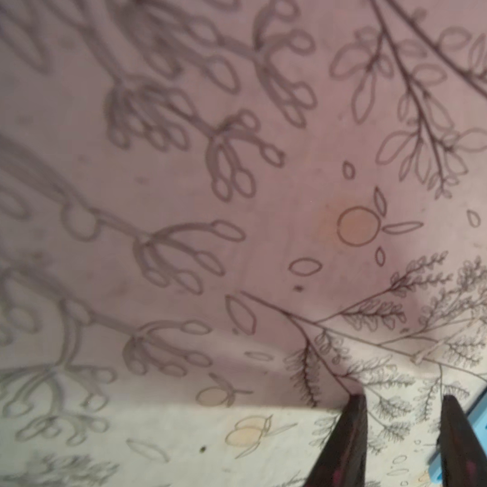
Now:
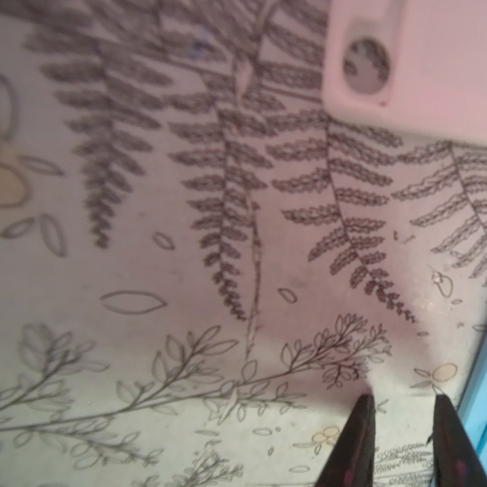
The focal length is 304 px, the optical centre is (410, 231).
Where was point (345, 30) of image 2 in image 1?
out of view
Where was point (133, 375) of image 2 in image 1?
out of view
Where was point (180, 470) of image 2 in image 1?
out of view
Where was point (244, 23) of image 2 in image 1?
out of view
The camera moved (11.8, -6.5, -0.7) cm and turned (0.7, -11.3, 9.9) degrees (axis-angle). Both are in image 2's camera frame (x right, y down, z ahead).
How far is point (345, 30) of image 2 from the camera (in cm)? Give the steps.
Match in image 1: out of view, so can't triangulate
Depth by eye ≈ 4.9 cm
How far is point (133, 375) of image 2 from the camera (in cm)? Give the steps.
Match in image 1: out of view, so can't triangulate
Depth by eye ≈ 6.8 cm
